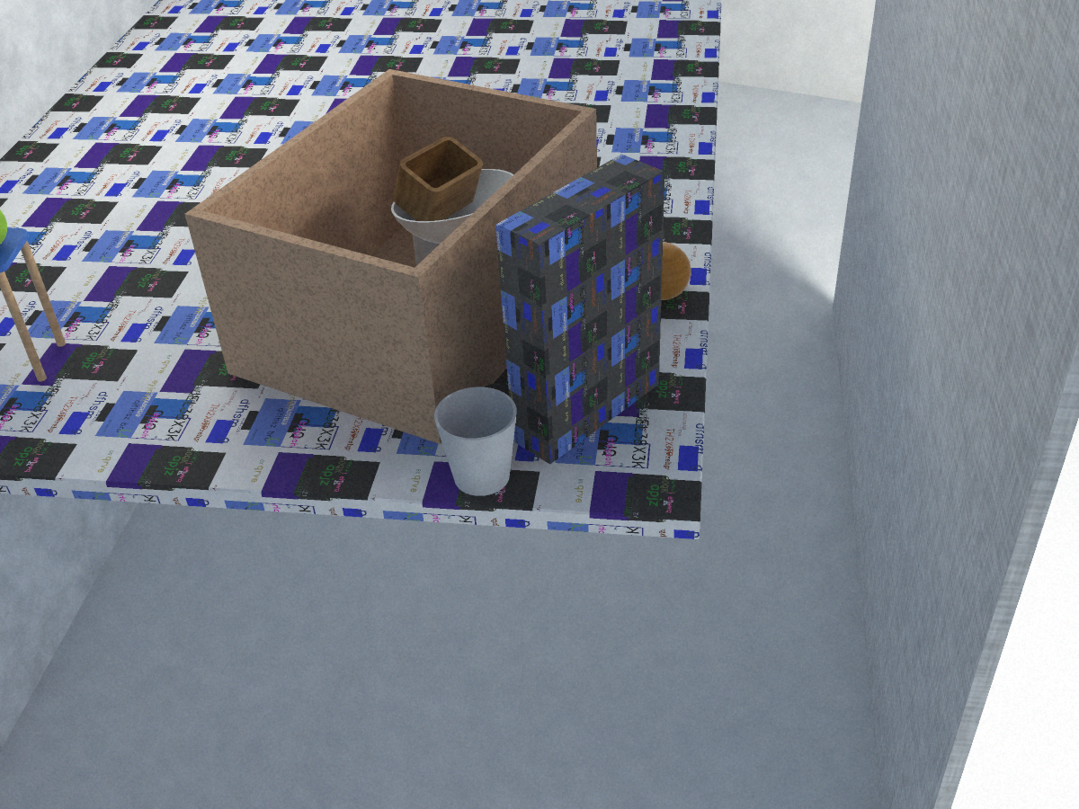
Query: Compare the cup near 483,455 with the bin near 436,173: which one is closer to the camera?
Result: cup
Query: The box near 583,303 or the spot at pixel 739,45, which one's closer?
Result: box near 583,303
Query: Are the camera and the spot at pixel 289,79 separated by more than 4.9 m?
Result: No
Query: Estimate how far from the lens the spot at pixel 333,244 is. Give it in m. Just the number.
Result: 1.51
Query: Depth reading at the spot at pixel 178,772? Give it in m. Just the number.
Result: 1.91
Query: ok so the spot at pixel 0,301 and the spot at pixel 294,360, which one is further away from the camera in this shot
Result: spot at pixel 0,301
Query: what is distance between the box near 583,303 and the spot at pixel 739,45
Give it in m. Just the number.
Result: 2.78
